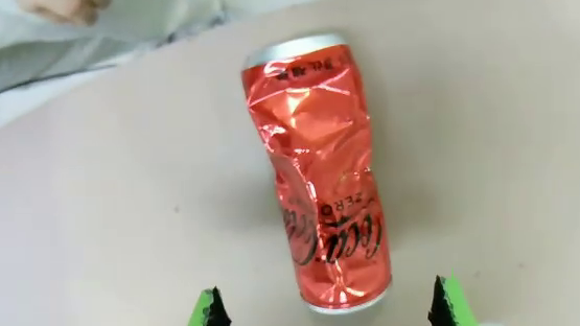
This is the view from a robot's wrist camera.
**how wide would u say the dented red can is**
4.5 cm

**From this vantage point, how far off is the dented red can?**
15.7 cm

